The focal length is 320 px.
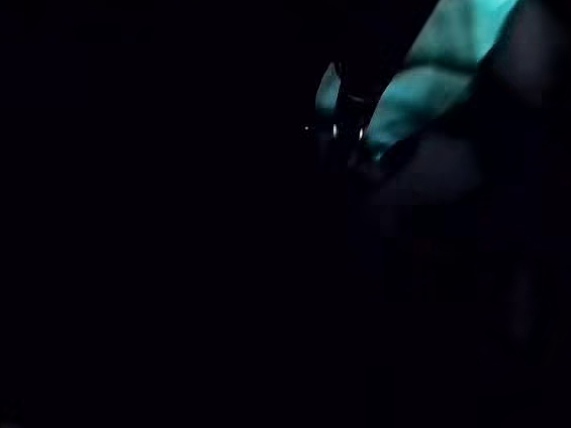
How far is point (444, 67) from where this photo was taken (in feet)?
0.25

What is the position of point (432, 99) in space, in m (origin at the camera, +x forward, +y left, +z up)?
(0.078, -0.034, 0.027)

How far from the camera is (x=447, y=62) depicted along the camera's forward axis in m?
0.07

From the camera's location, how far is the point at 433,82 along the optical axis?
7.7 cm

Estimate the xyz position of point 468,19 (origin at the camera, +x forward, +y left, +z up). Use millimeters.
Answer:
(71, -38, 40)

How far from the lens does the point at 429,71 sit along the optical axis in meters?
0.08

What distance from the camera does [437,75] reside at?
3.00 inches

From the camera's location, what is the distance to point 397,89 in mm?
80

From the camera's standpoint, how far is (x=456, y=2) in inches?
2.77

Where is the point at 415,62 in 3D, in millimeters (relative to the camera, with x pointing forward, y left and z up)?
(76, -29, 34)

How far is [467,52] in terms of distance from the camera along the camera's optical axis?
0.243ft

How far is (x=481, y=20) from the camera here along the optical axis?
70mm
